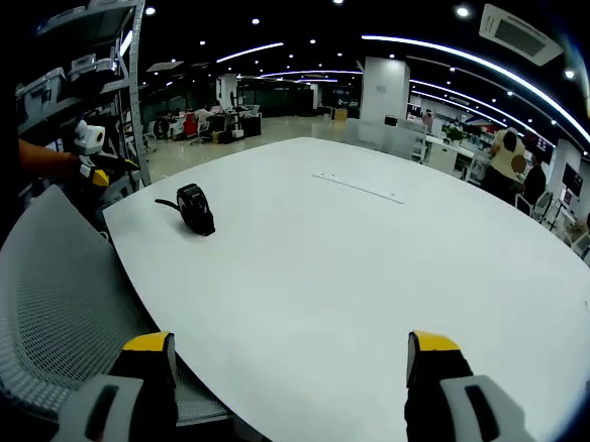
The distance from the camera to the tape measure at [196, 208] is 0.37 m.
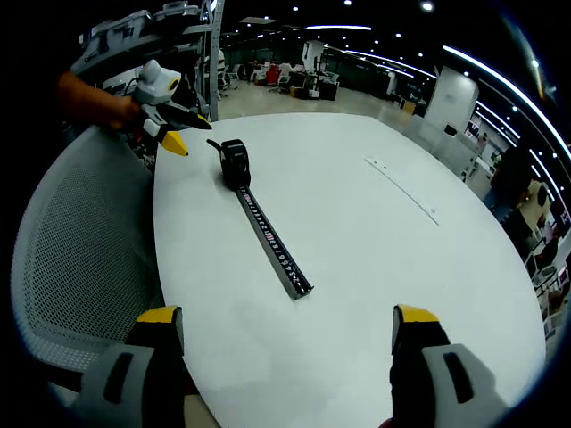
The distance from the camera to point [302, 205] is 0.36 m.
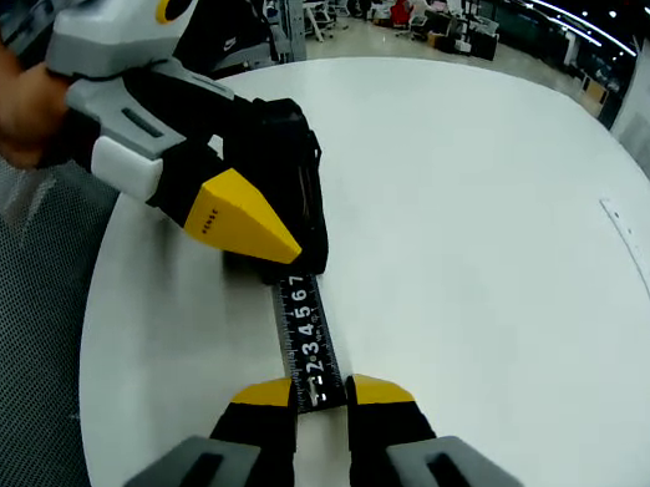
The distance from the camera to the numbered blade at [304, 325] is 0.13 m.
